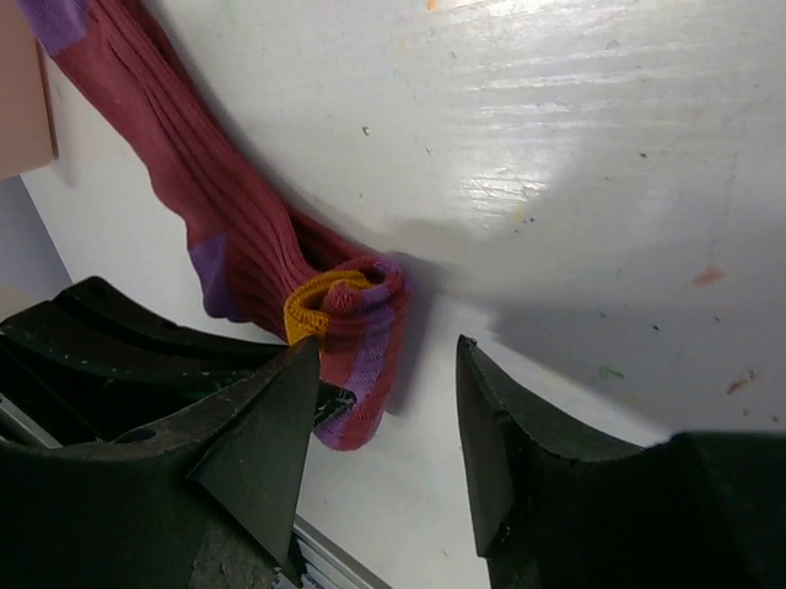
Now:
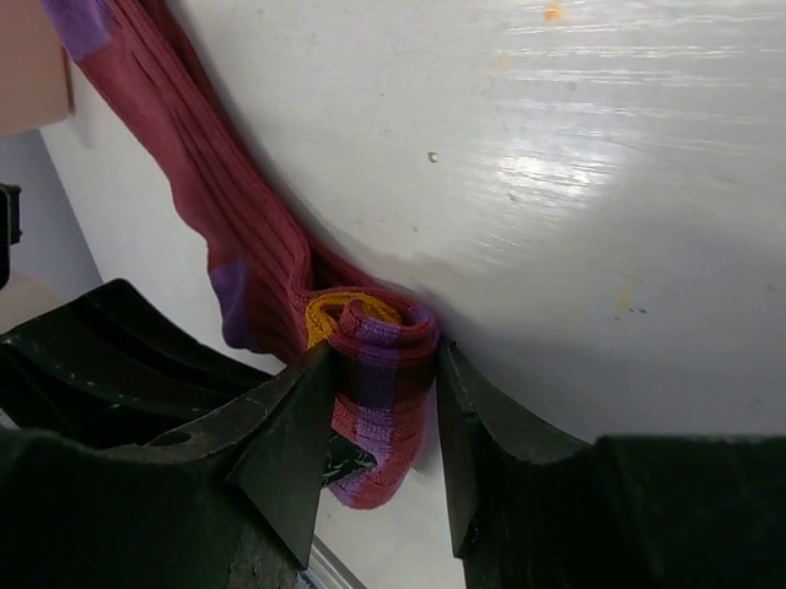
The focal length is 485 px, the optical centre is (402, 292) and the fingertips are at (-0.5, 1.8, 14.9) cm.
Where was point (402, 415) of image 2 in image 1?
[384, 358]
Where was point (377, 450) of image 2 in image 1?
[359, 389]
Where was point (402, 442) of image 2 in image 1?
[382, 378]
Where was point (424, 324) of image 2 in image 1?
[394, 275]
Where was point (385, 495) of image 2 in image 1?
[368, 430]
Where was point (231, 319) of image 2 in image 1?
[211, 292]
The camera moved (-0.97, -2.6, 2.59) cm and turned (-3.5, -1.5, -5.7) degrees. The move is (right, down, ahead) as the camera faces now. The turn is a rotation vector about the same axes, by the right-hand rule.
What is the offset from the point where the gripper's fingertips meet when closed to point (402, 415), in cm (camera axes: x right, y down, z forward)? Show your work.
Same point in image 1: (384, 358)
Lens distortion: small
With the camera's turn undone = (384, 358) rotated by (3.5, 1.5, 5.7) degrees = (392, 327)
Parallax in y = 327 - 415 = -88 px
Pixels from centre = 327 - 292 = 35 px
Depth = (focal length * move down - pixels from centre * move ahead) / parallax = (485 * (-2.6) - 35 * 2.59) / (-88) = (-1261 - 90.65) / (-88) = -1351.65 / (-88) = 15.4 cm
Right of the camera = (x - centre x) * depth / focal length = (402 - 402) * 15.4 / 485 = 0.0 cm
Down from the camera = (y - centre y) * depth / focal length = (415 - 292) * 15.4 / 485 = 3.9 cm
Offset = (right, down, depth) - fingertips = (0.0, 3.9, 15.4) - (-0.5, 1.8, 14.9) = (0.5, 2.1, 0.5) cm
Between the fingers? maybe
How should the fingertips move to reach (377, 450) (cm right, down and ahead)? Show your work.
Same point in image 1: (359, 389)
Lens distortion: small
With the camera's turn undone = (359, 389) rotated by (3.5, 1.5, 5.7) degrees = (364, 354)
Parallax in y = 354 - 450 = -96 px
Pixels from centre = 354 - 292 = 62 px
Depth = (focal length * move down - pixels from centre * move ahead) / parallax = (485 * (-2.6) - 62 * 2.59) / (-96) = (-1261 - 160.58) / (-96) = -1421.58 / (-96) = 14.8 cm
Right of the camera = (x - centre x) * depth / focal length = (377 - 402) * 14.8 / 485 = -0.8 cm
Down from the camera = (y - centre y) * depth / focal length = (450 - 292) * 14.8 / 485 = 4.8 cm
Offset = (right, down, depth) - fingertips = (-0.8, 4.8, 14.8) - (-0.5, 1.8, 14.9) = (-0.3, 3.0, -0.1) cm
Between the fingers? no
